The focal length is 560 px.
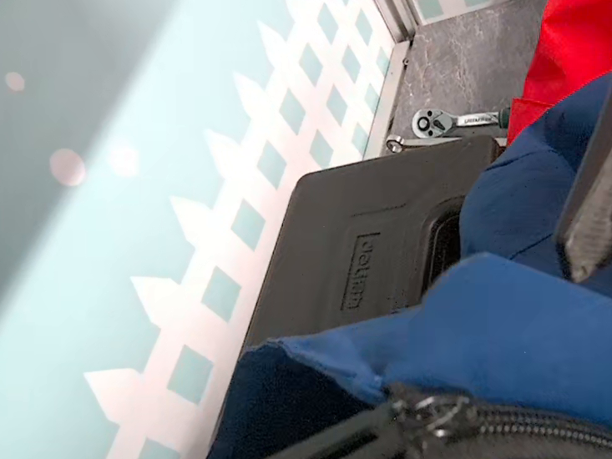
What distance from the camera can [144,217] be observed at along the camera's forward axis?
392 millimetres

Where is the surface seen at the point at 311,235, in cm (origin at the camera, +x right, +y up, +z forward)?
(0.8, -0.5, 45.5)

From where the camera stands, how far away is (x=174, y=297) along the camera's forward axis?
40.2cm

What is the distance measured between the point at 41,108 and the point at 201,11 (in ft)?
0.516

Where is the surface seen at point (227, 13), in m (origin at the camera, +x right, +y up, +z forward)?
(-0.056, 0.160, 0.478)

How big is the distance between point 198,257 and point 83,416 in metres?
0.124

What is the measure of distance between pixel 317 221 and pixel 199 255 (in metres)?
0.095

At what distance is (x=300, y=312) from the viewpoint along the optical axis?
1.358ft

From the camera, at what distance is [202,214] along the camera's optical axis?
432 millimetres

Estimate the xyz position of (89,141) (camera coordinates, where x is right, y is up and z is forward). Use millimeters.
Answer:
(-124, 48, 371)

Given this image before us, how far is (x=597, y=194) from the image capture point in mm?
102

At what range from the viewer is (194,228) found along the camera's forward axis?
423 mm

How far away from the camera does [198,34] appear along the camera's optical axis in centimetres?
45.1

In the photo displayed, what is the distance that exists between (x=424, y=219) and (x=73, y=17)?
9.68 inches

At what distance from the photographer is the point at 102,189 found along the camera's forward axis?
37.3 centimetres

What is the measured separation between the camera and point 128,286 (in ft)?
1.238

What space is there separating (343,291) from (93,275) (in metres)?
0.156
